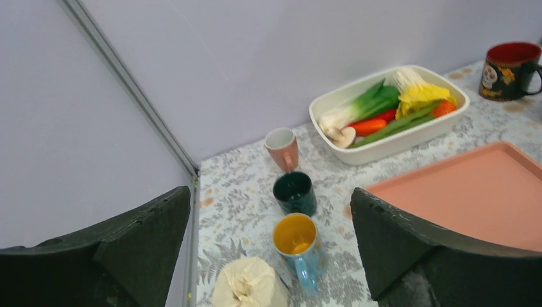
If crop_x is updated from the small pink mug at <281, 141>'s center x to the dark mug at <512, 57>'s center x, does the crop move toward the left or right? Return JSON.
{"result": "right"}
Which side of the pink tray at <475, 192> would you tap to send it away from the middle of the picture, left or right? Return JSON.
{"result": "left"}
Reading the image from its top edge downward, does the small pink mug at <281, 141> come before the dark mug at <512, 57>? Return JSON.
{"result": "no"}
If the goal is to get the pink tray at <475, 192> farther from the photo's vertical midline, should I tap its left or right side? Return JSON.
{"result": "left"}
If I exchange the positions of the small pink mug at <281, 141> and the dark mug at <512, 57>, which way does the dark mug at <512, 57> travel in this photo, right or left? Return JSON.
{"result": "left"}
